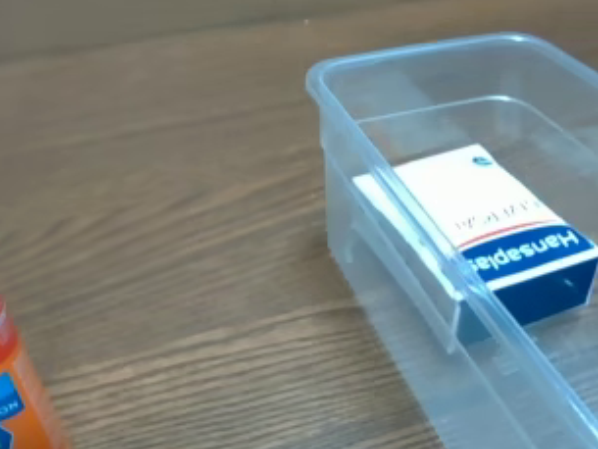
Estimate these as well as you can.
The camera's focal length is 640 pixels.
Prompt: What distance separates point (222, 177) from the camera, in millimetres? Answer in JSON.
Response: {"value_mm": 416}

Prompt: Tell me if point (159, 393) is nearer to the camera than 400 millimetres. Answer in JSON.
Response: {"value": true}

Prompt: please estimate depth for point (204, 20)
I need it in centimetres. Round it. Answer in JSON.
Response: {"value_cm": 60}

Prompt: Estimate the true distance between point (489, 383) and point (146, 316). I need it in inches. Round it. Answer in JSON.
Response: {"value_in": 7}

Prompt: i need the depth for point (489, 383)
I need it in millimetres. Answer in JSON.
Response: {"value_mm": 204}

